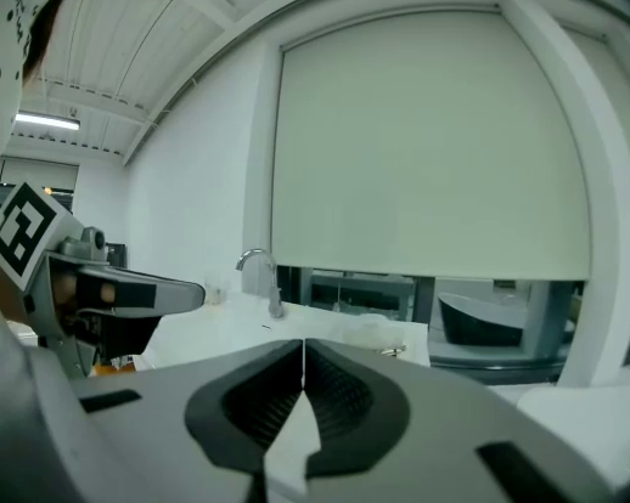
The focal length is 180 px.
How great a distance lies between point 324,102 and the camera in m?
0.808

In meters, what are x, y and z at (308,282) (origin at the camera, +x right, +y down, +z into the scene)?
(-0.052, 0.246, 1.433)

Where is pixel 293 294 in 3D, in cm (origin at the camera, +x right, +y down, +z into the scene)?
(-14.0, 28.7, 119.2)

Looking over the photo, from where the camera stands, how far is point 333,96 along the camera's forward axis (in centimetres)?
78.2

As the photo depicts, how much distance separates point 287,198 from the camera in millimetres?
920

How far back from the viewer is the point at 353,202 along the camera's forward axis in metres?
0.771

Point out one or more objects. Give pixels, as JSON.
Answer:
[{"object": "window blind", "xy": [426, 153]}]

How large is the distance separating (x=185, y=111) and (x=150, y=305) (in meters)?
2.050

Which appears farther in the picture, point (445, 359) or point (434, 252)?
point (445, 359)

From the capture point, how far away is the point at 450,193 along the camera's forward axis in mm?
596

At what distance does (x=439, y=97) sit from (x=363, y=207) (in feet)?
2.032

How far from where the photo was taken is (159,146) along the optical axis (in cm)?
147.2

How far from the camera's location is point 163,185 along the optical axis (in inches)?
51.55

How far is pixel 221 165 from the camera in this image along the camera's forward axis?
35.35 inches

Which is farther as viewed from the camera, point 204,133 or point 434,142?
point 204,133

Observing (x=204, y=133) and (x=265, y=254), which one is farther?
(x=204, y=133)

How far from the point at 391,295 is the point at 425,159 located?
90.6 centimetres

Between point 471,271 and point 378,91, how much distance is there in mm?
888
